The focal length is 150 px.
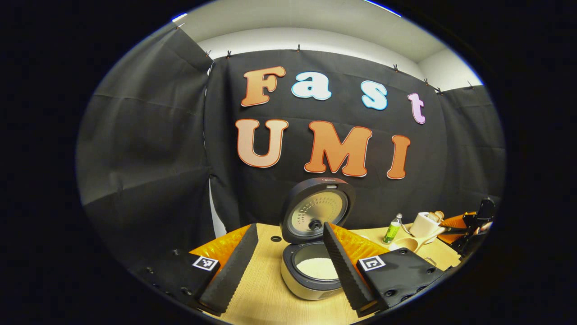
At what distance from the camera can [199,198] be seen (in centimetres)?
78.6

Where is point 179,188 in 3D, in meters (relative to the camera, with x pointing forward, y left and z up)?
(0.601, 0.592, -0.148)

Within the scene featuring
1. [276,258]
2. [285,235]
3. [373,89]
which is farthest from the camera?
[373,89]

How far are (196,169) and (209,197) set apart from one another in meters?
0.28

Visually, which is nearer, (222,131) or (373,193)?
(373,193)

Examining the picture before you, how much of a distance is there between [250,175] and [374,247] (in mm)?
868

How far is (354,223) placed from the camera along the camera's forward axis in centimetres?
80.8

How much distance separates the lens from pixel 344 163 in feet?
2.55

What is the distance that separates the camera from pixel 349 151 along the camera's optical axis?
757 mm

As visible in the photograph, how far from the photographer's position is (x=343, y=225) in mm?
817

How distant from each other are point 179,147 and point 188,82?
1.543 feet

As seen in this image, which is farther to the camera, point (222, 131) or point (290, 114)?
point (222, 131)

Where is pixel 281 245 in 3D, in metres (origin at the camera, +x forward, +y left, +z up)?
(0.609, 0.040, -0.455)

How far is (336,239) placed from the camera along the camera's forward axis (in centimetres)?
10.4

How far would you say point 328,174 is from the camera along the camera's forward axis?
0.79 metres

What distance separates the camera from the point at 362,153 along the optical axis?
75.1 cm

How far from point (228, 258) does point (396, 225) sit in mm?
785

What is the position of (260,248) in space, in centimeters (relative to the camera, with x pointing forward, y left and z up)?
(56.7, 13.4, -45.4)

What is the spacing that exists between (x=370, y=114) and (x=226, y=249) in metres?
0.93

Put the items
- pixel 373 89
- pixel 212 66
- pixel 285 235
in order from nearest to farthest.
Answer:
1. pixel 285 235
2. pixel 373 89
3. pixel 212 66

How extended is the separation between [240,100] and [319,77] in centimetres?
52.4

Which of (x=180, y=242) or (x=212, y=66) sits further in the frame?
(x=212, y=66)

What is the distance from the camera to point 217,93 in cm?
80.7
